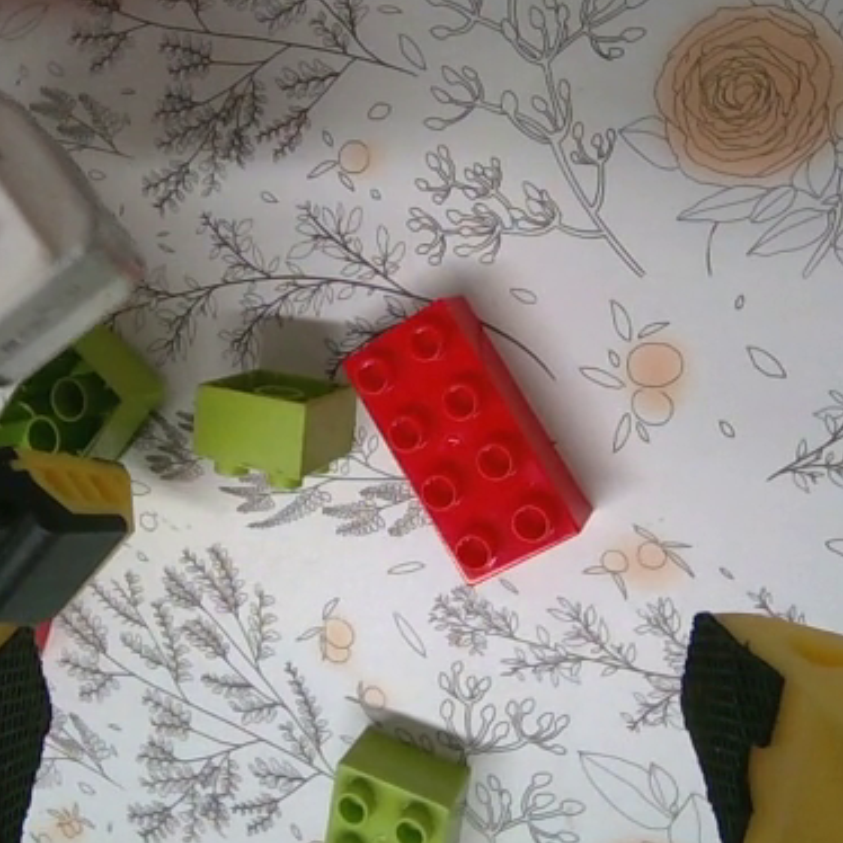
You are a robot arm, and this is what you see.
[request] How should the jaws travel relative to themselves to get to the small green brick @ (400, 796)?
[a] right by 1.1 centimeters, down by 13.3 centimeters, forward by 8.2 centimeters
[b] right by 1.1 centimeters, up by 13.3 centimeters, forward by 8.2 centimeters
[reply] [a]
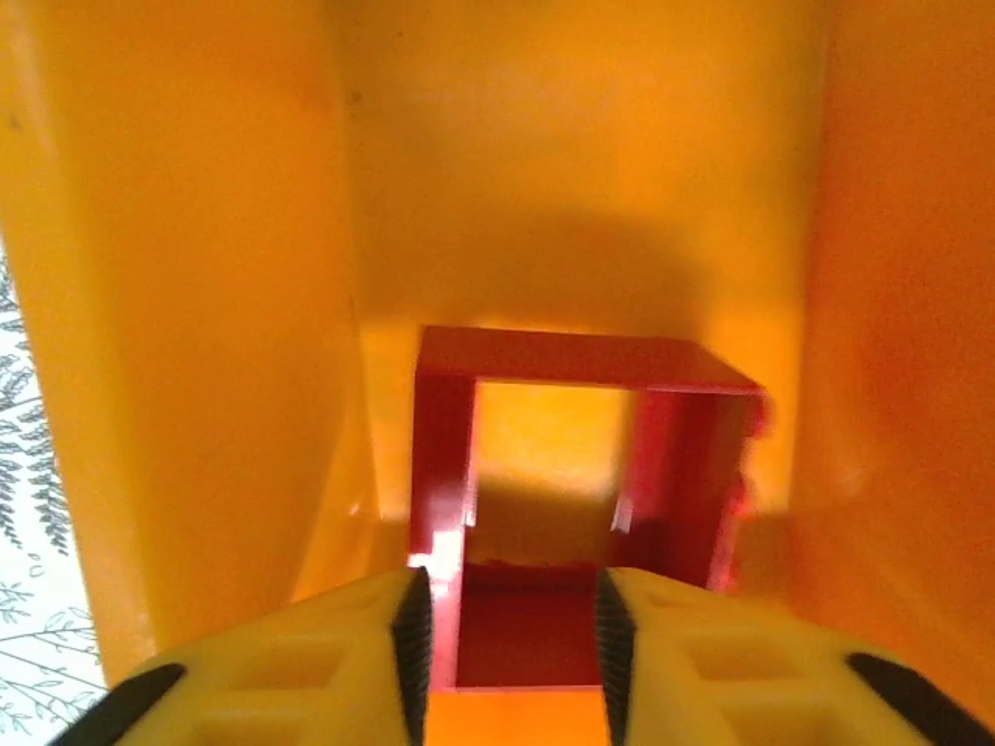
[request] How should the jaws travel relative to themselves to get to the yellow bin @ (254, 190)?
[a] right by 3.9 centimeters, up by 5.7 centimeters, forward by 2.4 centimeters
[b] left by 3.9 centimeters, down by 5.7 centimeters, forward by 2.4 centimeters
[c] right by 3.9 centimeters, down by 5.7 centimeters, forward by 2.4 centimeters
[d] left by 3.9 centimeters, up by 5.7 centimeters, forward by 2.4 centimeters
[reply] [d]
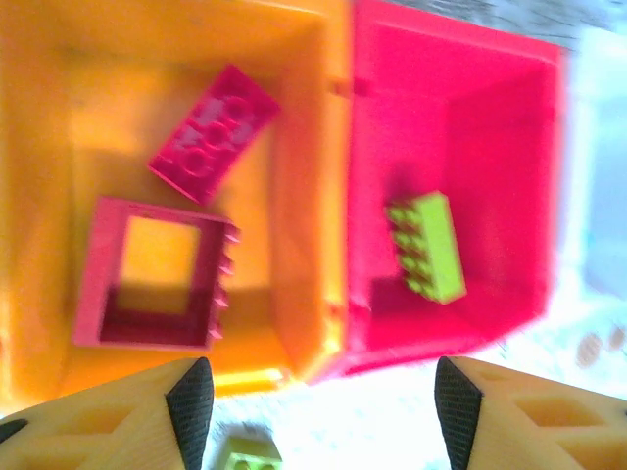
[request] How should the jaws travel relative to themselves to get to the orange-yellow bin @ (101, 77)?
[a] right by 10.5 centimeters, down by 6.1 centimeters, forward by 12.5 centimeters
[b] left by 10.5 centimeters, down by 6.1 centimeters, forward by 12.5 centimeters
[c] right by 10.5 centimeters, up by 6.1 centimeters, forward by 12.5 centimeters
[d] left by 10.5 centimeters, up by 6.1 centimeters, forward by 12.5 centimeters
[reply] [d]
